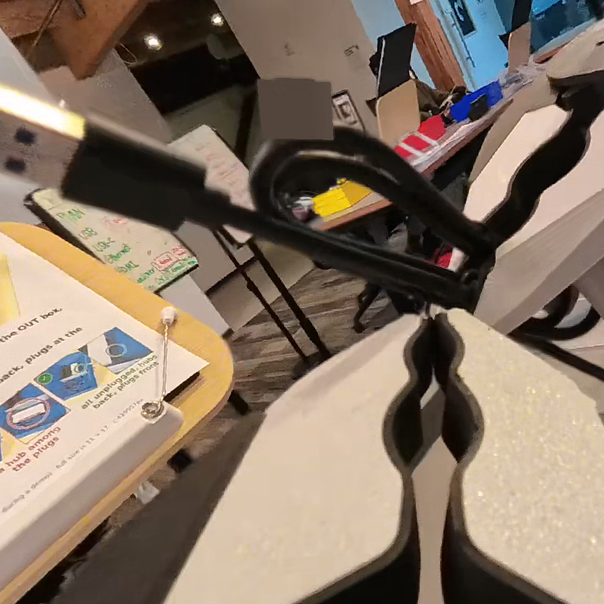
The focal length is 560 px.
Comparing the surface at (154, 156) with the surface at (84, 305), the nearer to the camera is the surface at (154, 156).
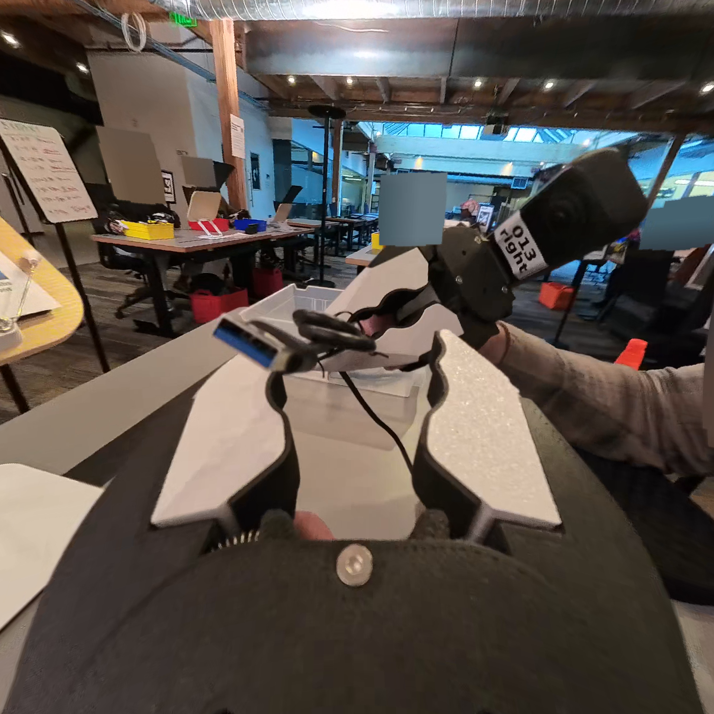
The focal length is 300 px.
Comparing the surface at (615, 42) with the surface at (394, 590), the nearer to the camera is the surface at (394, 590).
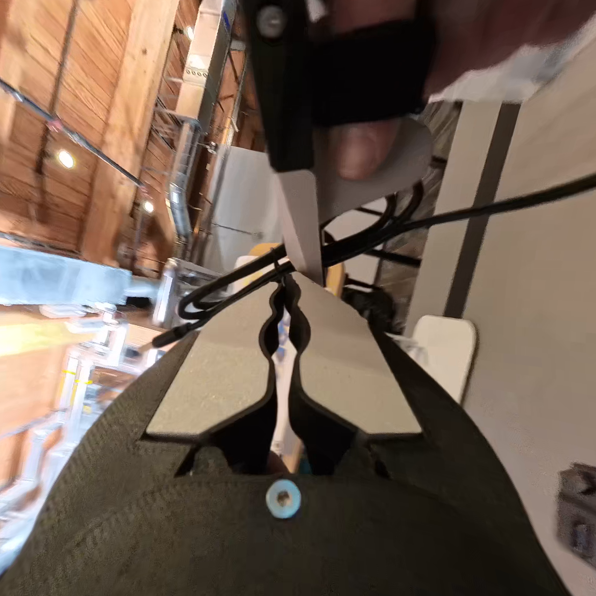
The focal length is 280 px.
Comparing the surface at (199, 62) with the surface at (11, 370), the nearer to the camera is the surface at (11, 370).
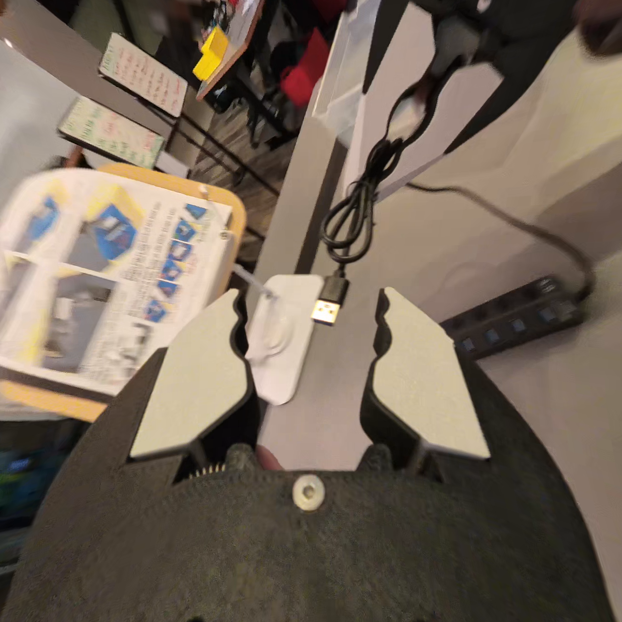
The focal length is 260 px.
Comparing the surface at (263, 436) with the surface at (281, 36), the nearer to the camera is the surface at (263, 436).
